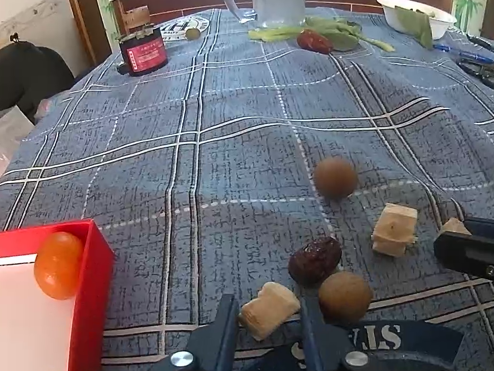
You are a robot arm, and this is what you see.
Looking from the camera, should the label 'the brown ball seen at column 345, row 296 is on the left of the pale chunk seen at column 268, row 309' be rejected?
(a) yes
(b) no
(a)
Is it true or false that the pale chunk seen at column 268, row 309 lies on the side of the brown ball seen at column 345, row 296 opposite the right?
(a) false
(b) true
(b)
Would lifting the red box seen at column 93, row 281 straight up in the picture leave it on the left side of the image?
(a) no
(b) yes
(b)
